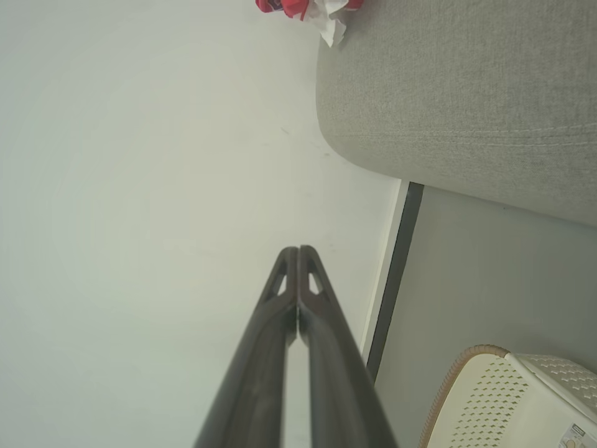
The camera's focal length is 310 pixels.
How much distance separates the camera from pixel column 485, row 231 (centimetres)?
52.2 centimetres.
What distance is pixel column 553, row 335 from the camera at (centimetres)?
39.4 centimetres.
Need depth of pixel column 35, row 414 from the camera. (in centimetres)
61.4 centimetres.
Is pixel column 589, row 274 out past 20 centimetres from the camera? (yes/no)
Yes.
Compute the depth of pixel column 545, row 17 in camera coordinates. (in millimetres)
138 millimetres.
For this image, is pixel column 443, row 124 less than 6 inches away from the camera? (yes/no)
No.
